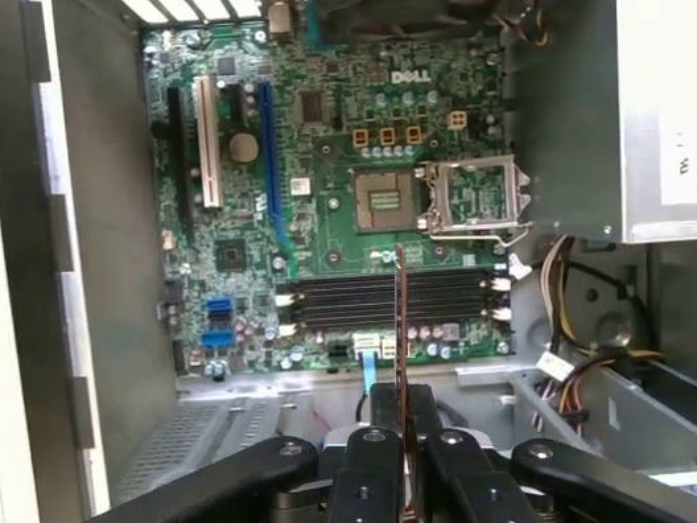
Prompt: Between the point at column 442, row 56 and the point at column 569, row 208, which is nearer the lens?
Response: the point at column 569, row 208

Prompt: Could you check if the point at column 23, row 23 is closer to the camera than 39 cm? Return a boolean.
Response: true

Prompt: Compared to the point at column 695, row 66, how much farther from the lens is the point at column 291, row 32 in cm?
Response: 11.9 cm

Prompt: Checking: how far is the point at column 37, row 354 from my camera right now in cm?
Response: 21.8 cm

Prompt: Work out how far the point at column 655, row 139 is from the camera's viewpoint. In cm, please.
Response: 22.1 cm

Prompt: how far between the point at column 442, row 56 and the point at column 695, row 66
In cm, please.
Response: 17.1 cm

